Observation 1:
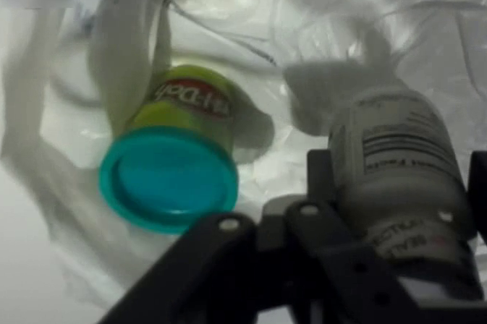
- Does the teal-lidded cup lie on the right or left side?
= left
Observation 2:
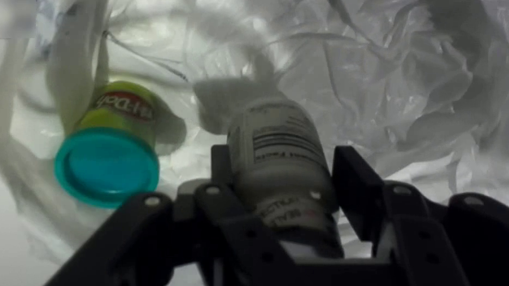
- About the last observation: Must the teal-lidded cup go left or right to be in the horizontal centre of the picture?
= right
